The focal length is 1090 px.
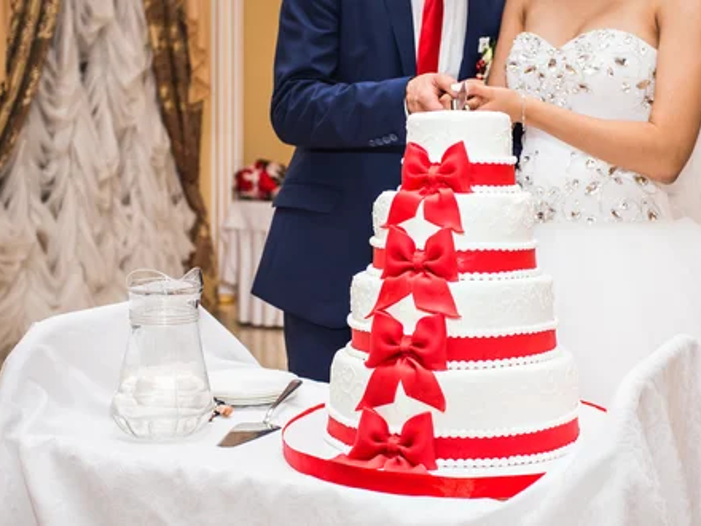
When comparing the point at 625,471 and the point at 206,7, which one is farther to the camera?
the point at 206,7

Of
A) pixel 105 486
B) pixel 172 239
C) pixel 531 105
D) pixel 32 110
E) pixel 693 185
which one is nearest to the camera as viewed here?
pixel 105 486

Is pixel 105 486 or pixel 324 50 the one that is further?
pixel 324 50

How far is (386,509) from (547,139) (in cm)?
129

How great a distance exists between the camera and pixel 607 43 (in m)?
2.40

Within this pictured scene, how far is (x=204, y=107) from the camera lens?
29.8 feet

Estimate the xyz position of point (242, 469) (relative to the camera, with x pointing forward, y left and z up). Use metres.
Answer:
(1.51, 0.15, -0.29)

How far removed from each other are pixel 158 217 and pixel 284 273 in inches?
227

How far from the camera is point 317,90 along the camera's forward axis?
7.99 ft

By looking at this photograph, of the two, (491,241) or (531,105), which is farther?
(531,105)

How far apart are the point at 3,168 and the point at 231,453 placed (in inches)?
225

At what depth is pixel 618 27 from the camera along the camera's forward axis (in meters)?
2.43

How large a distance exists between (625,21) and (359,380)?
1262 mm

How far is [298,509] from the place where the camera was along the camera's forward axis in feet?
4.72

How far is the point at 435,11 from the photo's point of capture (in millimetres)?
2386

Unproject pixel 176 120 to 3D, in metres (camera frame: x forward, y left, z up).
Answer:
(8.48, 1.35, 1.11)

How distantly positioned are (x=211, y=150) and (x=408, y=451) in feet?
26.3

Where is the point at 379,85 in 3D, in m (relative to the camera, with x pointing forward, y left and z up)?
(2.26, -0.06, 0.37)

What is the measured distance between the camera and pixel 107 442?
65.3 inches

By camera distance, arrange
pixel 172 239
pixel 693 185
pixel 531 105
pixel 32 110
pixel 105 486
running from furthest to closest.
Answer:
pixel 172 239, pixel 32 110, pixel 693 185, pixel 531 105, pixel 105 486

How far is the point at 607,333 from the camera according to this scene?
2188 mm

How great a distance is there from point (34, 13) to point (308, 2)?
4.92 m

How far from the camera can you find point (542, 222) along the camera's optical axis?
242cm
